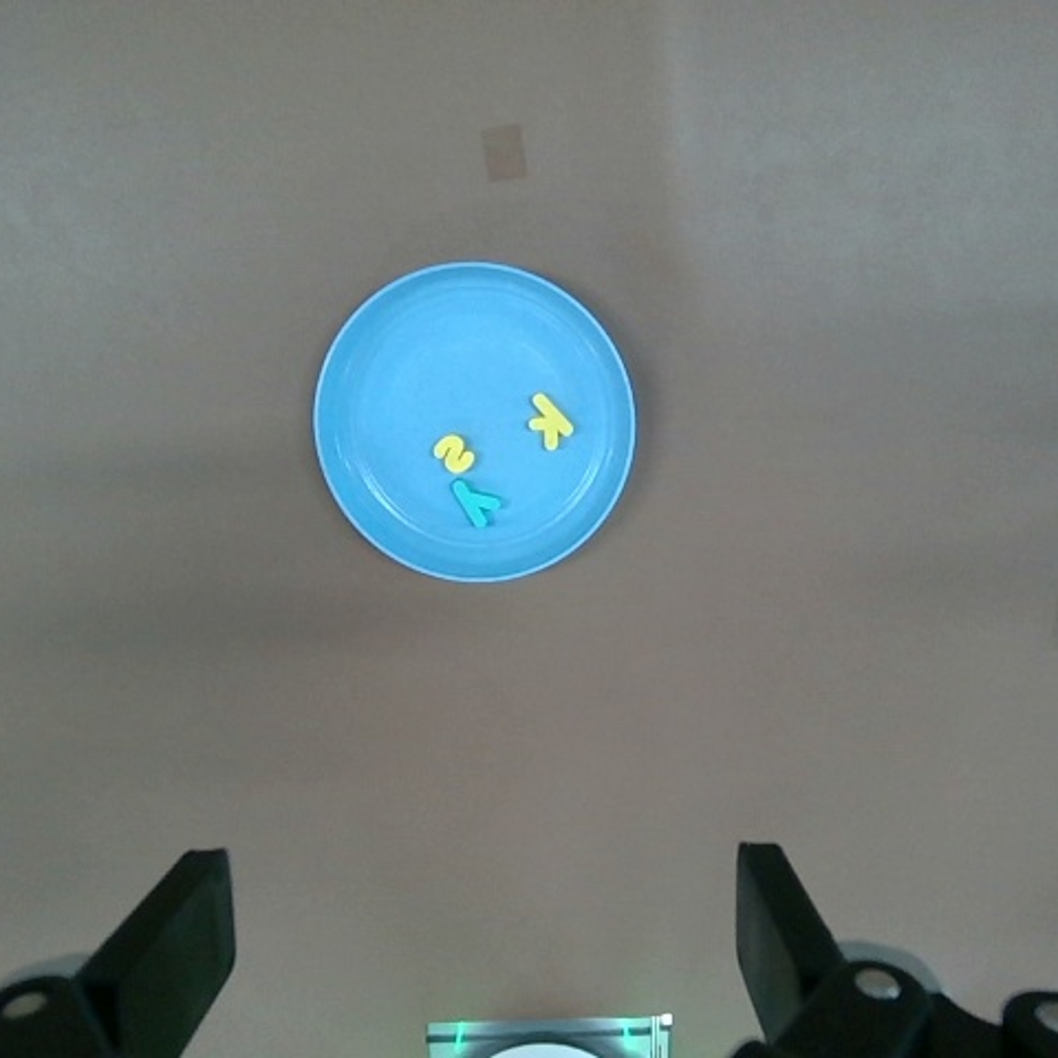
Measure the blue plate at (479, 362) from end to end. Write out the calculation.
Real size ≈ 19.7 cm
Endpoints: (314, 422), (633, 422)
Size in the image = 633 - 314 = 319 px
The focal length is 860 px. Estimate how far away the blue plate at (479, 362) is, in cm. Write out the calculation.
Distance from the camera = focal length · real size / size in the image = 860 · 19.7 / 319 = 53.1 cm
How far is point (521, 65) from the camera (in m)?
0.49
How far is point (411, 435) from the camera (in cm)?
54.4
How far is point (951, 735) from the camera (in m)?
0.61
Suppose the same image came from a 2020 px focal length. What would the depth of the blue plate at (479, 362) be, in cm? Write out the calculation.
Distance from the camera = focal length · real size / size in the image = 2020 · 19.7 / 319 = 124.7 cm
